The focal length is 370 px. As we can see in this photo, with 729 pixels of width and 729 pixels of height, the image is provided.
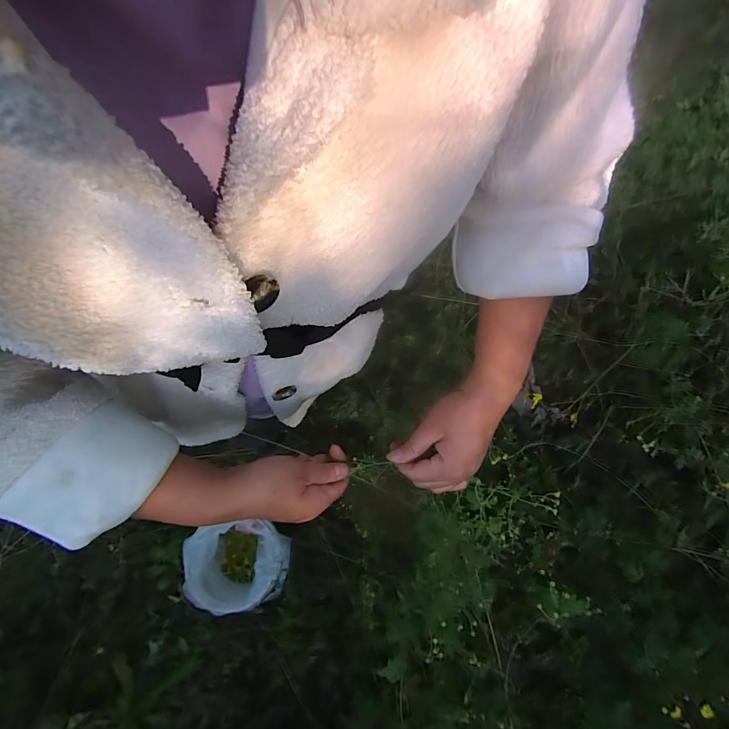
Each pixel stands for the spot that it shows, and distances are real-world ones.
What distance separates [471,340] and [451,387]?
11.0cm

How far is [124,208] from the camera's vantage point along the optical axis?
0.488ft

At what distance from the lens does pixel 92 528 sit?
0.261 metres

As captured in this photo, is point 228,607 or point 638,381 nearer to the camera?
point 638,381

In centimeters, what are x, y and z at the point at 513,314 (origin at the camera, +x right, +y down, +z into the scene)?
(13.3, -4.5, 32.9)

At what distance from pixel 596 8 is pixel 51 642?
1.436 metres

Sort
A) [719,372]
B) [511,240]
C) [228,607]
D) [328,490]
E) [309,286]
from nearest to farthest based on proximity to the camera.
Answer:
[309,286]
[511,240]
[328,490]
[719,372]
[228,607]

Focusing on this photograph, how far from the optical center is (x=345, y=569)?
3.106 feet

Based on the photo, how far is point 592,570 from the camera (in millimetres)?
572

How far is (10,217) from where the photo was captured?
0.144m

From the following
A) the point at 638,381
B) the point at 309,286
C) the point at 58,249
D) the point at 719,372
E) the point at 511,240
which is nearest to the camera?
the point at 58,249

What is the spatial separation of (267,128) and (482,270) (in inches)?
9.48

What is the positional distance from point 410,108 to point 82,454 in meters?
0.292

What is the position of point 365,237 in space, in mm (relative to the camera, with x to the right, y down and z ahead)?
(1, -74, 216)

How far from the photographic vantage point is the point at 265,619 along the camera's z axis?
1.060m

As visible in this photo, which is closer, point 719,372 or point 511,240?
point 511,240

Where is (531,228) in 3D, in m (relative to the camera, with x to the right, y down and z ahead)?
(0.137, -0.112, 0.304)

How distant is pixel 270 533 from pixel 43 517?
80.8cm

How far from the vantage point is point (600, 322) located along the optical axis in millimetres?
777

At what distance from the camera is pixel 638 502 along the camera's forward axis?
1.871 feet

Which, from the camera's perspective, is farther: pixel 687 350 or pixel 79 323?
pixel 687 350

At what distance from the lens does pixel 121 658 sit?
1047 millimetres

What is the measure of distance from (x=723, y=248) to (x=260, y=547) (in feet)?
3.808
